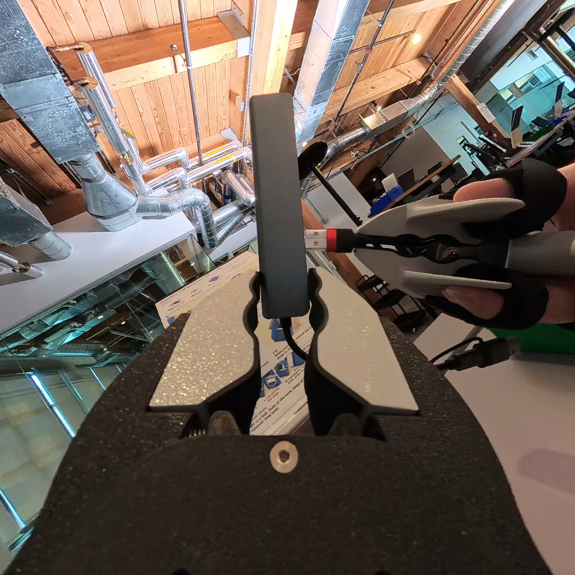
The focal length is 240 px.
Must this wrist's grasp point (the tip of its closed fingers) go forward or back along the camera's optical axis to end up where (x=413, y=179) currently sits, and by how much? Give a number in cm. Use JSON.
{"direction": "forward", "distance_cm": 252.5}

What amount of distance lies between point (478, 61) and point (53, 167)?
23.281ft

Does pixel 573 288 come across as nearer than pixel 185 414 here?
No

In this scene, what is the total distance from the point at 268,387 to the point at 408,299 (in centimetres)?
364.6

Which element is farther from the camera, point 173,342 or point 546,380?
point 546,380

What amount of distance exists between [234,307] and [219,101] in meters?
3.665

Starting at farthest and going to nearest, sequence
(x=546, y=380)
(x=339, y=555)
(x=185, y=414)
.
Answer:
(x=546, y=380)
(x=185, y=414)
(x=339, y=555)

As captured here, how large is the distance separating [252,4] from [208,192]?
247.5cm

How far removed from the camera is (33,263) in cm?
238.4

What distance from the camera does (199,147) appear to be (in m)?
2.667

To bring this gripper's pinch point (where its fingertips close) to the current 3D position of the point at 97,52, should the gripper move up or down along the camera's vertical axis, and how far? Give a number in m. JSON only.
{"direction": "up", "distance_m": 1.723}

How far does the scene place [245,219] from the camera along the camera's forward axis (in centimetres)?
447.8

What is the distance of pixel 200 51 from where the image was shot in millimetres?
2021

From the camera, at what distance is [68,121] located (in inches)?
61.53

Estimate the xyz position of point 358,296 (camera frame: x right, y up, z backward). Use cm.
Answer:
(3.1, -0.4, -10.5)

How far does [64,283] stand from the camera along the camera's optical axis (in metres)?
2.401

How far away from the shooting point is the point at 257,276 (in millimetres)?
119

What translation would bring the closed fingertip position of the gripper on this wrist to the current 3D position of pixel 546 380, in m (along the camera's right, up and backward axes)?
(0.363, -0.138, -0.193)

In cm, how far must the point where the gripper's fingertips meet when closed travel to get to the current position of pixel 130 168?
262.7

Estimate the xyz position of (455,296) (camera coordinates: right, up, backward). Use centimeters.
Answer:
(9.1, -0.5, -13.1)

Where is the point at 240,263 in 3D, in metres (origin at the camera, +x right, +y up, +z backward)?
(-0.127, 0.065, -0.646)

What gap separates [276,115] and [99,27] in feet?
9.094

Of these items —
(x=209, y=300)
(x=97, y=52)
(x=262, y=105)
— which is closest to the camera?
(x=209, y=300)

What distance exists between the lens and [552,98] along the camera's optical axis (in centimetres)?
445.9

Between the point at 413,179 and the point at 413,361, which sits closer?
the point at 413,361

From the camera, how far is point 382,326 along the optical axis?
89 mm

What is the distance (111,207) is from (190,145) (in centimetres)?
139.5
